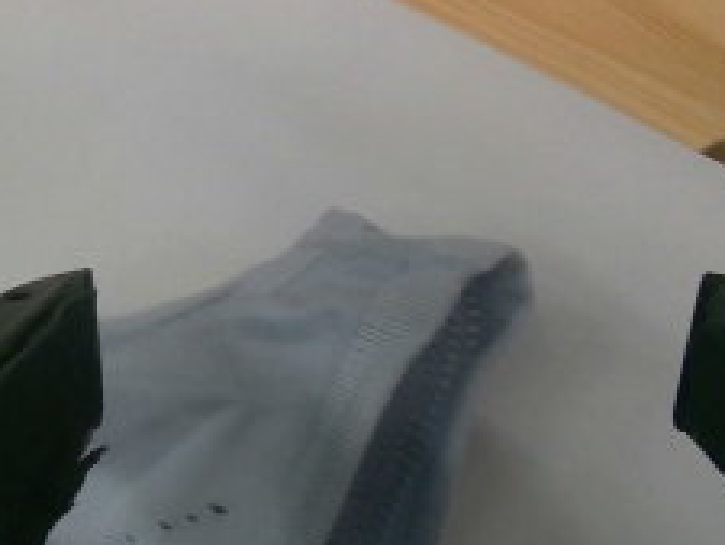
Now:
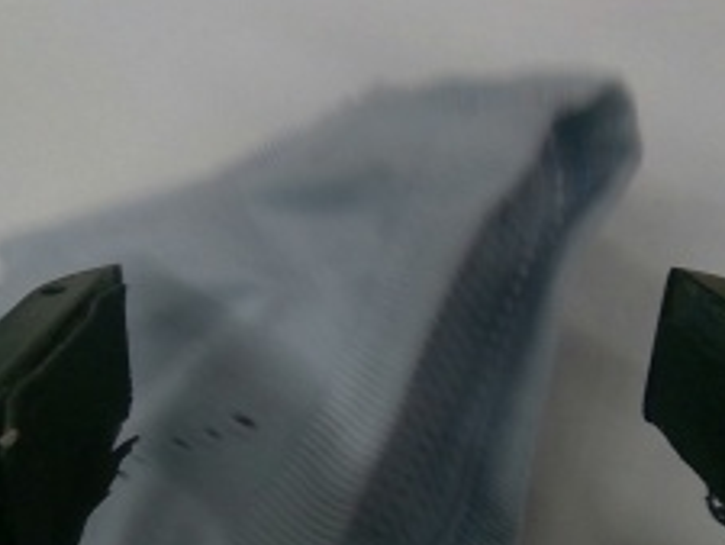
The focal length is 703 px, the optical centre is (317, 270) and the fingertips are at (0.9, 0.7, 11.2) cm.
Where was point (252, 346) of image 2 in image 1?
[225, 447]
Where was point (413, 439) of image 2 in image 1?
[354, 520]
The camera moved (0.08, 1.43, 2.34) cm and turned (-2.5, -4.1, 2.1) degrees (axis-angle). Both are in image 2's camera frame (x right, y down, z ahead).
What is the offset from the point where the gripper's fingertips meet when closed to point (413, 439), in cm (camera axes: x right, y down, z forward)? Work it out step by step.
Same point in image 1: (354, 520)
Lens distortion: small
Corrected for the turn = (354, 520) rotated by (2.5, 4.1, -2.1) degrees = (412, 485)
Shift in y = 485 - 439 = 46 px
Pixels from centre = 485 - 270 = 215 px
Depth = (focal length × move down - pixels from centre × move ahead) / shift = (703 × 1.43 - 215 × 2.34) / 46 = (1005.29 - 503.1) / 46 = 502.19 / 46 = 10.9 cm
Right of the camera = (x - centre x) × depth / focal length = (413 - 317) × 10.9 / 703 = 1.5 cm
Down from the camera = (y - centre y) × depth / focal length = (439 - 270) × 10.9 / 703 = 2.6 cm
From the fingertips = (right, down, depth) - fingertips = (1.5, 2.6, 10.9) - (0.9, 0.7, 11.2) = (0.6, 1.9, -0.3) cm
Between the fingers? no
